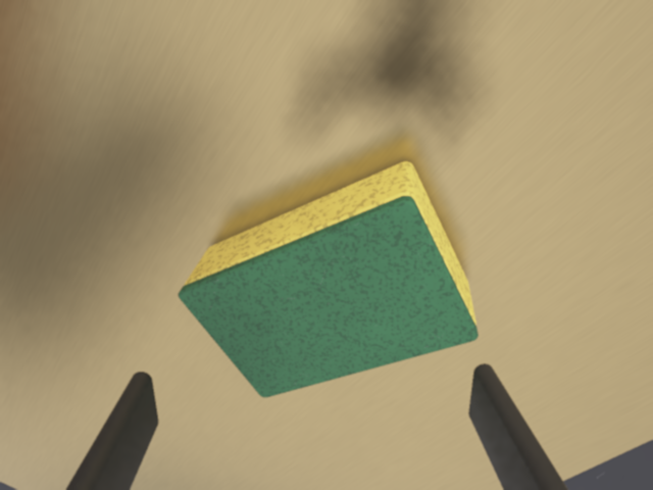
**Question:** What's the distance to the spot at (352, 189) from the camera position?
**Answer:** I'd estimate 206 mm.

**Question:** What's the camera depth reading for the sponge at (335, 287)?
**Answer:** Looks like 195 mm.

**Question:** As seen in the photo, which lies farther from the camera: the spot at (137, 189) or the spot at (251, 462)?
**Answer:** The spot at (251, 462) is the farther one.

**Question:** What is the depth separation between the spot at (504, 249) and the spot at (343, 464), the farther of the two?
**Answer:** 108 mm more distance.

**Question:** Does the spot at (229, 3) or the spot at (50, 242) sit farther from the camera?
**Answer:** The more distant is the spot at (50, 242).

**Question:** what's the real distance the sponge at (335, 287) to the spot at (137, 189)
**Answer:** Roughly 113 mm.

